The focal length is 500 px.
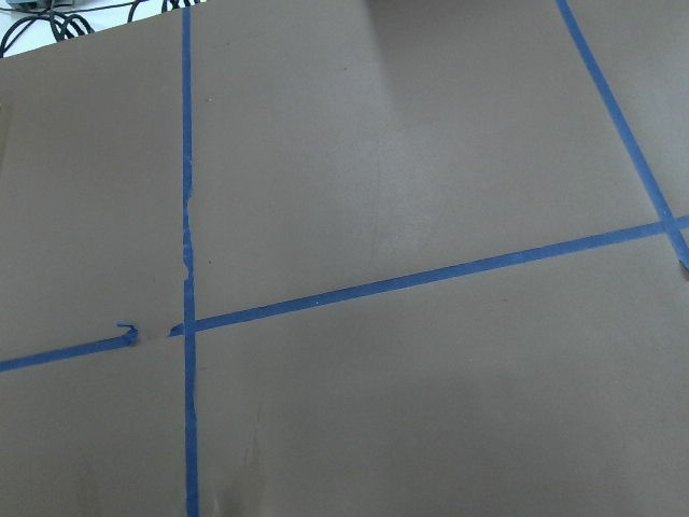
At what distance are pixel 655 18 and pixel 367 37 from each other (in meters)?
0.277

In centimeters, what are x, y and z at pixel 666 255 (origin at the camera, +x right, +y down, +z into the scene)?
(24.8, -0.1, 38.3)

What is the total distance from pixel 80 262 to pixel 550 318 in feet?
1.387

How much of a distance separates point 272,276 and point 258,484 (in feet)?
0.542

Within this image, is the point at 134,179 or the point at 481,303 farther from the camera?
the point at 134,179

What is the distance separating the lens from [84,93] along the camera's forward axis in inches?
22.24

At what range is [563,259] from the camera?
1.301ft

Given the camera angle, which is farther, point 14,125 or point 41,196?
point 14,125

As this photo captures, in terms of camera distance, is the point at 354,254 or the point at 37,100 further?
the point at 37,100

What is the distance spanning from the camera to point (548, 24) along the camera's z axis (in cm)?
49.2

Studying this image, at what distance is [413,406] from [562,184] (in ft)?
0.734

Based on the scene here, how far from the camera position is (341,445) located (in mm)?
370

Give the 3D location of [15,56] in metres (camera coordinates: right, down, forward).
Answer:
(-0.408, -0.247, 0.611)

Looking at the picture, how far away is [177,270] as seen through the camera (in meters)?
0.453

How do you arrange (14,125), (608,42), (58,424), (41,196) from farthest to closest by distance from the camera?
1. (14,125)
2. (41,196)
3. (608,42)
4. (58,424)

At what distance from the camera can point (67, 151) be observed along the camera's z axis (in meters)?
0.535

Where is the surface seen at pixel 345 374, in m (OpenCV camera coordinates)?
(-0.001, 0.092, 0.390)

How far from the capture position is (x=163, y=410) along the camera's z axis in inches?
15.89

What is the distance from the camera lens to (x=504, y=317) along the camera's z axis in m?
0.386

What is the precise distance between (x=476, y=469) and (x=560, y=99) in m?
0.329

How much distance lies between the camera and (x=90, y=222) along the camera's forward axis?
49.2cm

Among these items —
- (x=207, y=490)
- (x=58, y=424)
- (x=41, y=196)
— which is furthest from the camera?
(x=41, y=196)

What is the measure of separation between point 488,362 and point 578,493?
0.102 m
